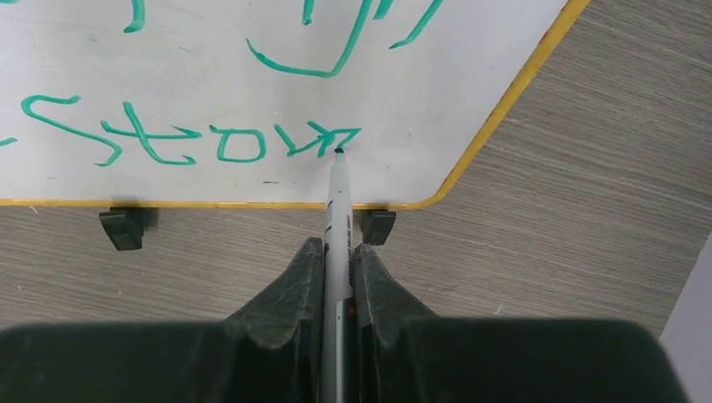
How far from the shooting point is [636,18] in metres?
0.267

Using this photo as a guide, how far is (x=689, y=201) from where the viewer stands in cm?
30.7

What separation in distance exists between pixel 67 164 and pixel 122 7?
0.334 feet

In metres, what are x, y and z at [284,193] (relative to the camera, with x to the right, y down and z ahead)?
(-0.037, -0.004, 0.218)

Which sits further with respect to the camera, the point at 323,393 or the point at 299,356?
the point at 323,393

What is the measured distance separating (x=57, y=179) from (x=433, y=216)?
8.34 inches

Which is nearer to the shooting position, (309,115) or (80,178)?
(309,115)

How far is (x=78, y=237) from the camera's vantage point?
0.797 feet

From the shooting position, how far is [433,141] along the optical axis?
0.596 ft

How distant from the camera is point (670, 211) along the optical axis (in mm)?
306

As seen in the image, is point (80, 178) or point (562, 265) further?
point (562, 265)

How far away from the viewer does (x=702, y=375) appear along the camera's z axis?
0.333 metres

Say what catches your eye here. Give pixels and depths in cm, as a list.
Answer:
- grey marker (336,205): 15.3 cm
- board (186,81): 14.1 cm

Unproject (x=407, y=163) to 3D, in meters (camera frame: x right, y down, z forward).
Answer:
(0.024, -0.018, 0.197)

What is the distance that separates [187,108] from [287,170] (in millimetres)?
57

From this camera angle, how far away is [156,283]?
257 mm

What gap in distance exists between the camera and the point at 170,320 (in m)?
0.264

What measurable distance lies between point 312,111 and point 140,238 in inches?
5.39
